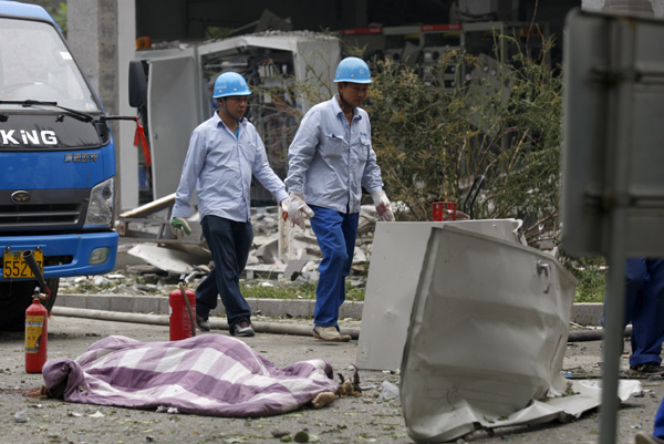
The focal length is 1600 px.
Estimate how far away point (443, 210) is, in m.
9.828
